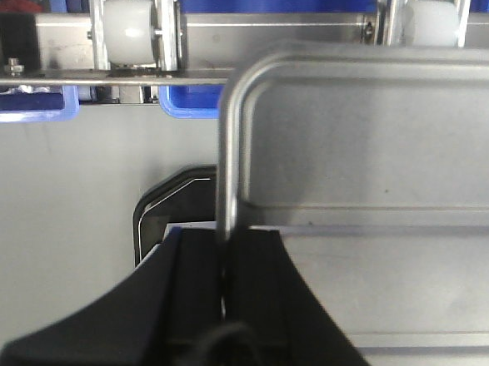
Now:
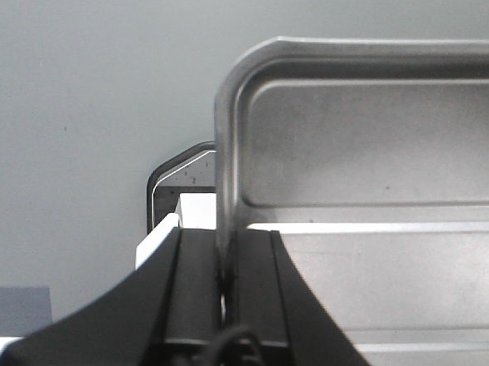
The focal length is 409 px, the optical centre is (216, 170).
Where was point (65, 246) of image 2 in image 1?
[45, 284]
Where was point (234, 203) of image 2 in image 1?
moved
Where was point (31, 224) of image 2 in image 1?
[9, 262]
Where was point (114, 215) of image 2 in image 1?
[95, 250]
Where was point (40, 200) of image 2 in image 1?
[18, 237]
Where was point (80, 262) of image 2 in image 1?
[60, 300]
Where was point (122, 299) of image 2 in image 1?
on the gripper
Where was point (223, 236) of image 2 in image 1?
on the gripper
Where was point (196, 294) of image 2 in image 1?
on the gripper
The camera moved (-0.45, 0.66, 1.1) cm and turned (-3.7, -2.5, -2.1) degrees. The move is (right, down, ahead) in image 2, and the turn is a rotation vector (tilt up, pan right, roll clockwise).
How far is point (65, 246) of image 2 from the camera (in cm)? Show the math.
Same point in image 1: (45, 284)
Lens distortion: small
Corrected for the turn = (45, 284) rotated by (3.7, 2.5, 2.1) degrees = (65, 249)
Parallax in y = 249 - 246 = 3 px, too small to triangulate
Estimated depth ≈ 103.3 cm
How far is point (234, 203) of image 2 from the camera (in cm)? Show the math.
Same point in image 1: it moved, so can't triangulate
Estimated depth ≈ 13.7 cm
